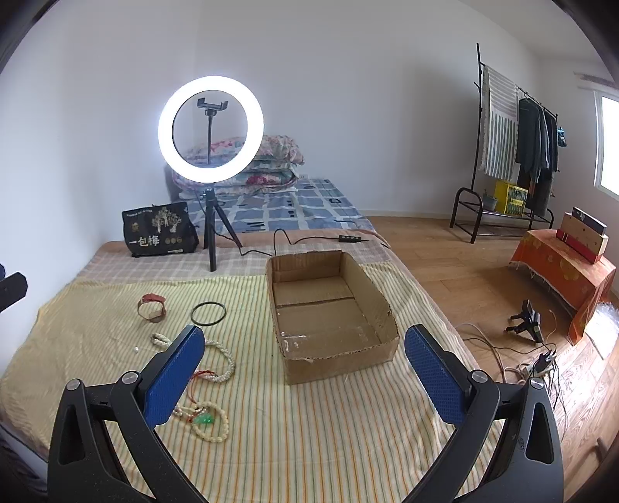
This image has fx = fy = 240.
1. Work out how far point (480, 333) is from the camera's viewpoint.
73.8 centimetres.
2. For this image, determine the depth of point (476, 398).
5.0 centimetres.
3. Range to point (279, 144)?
114.5 centimetres.
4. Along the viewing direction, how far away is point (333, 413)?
25.3 centimetres.
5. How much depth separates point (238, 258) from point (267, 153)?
54.2 centimetres.
